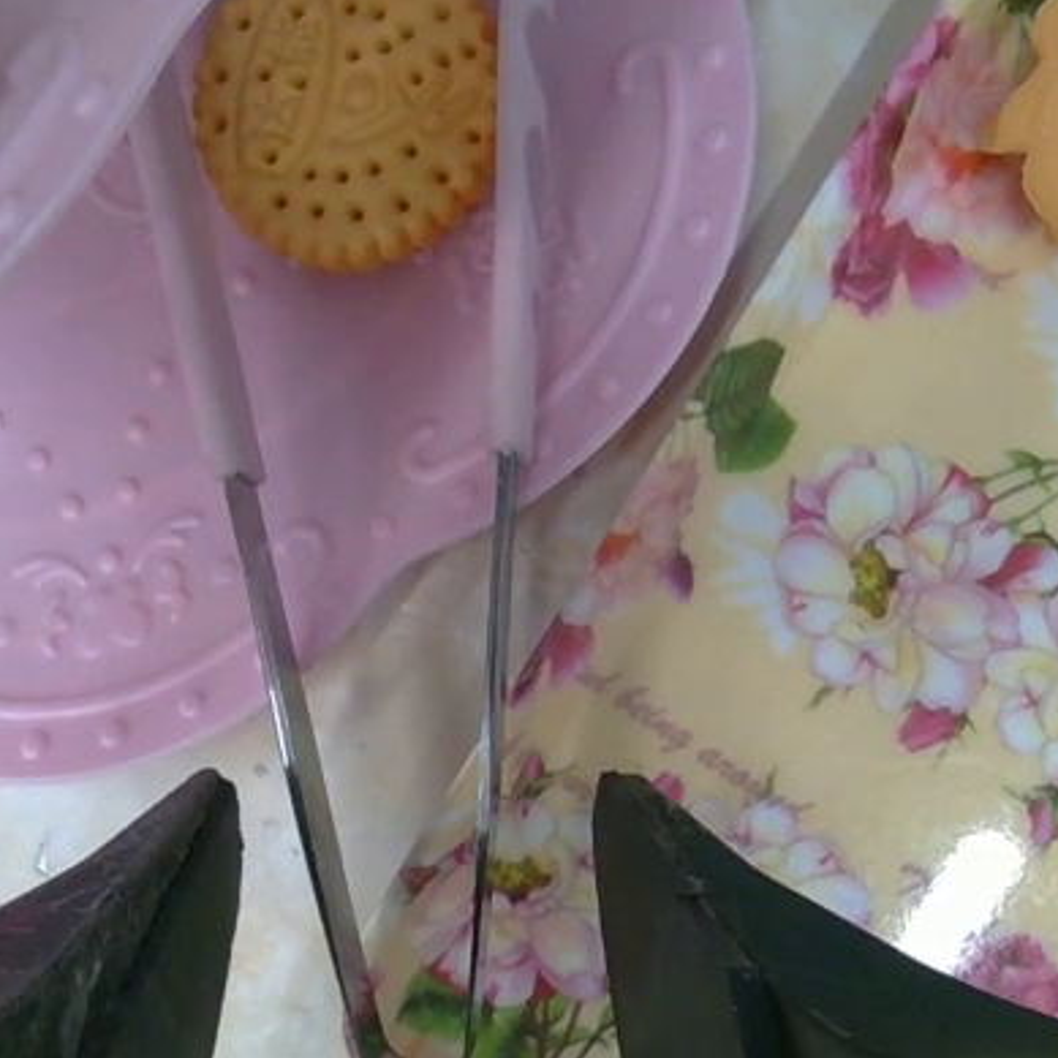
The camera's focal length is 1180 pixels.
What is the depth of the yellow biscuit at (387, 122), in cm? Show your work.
Physical size ≈ 4.5 cm
Endpoints: (197, 122), (493, 122)
Size in pixels = 493 - 197 = 296 px
Depth = focal length * physical size / size in pixels = 1180 * 4.5 / 296 = 17.9 cm
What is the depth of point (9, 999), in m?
0.078
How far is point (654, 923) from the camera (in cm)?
11.1
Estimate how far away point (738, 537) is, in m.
0.177
